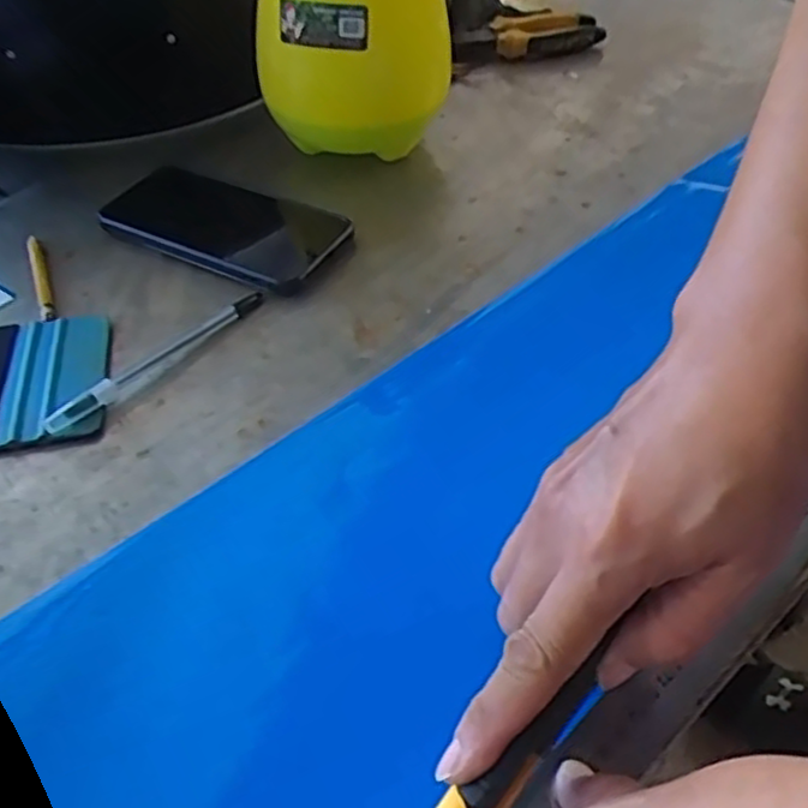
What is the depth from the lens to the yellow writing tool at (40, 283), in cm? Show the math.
Opposite edges: (33, 235), (49, 320)
Real size across the line of sight: about 5.5 cm
Apparent size = sqrt((49 - 33)^2 + (320 - 235)^2) = 86 px
Focal length: about 800 px
Depth = focal length * real size / apparent size = 800 * 5.5 / 86 = 51.2 cm
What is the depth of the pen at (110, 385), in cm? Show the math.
Opposite edges: (45, 430), (259, 293)
Real size across the line of sight: about 14.4 cm
Apparent size = sqrt((259 - 45)^2 + (430 - 293)^2) = 254 px
Depth = focal length * real size / apparent size = 800 * 14.4 / 254 = 45.4 cm
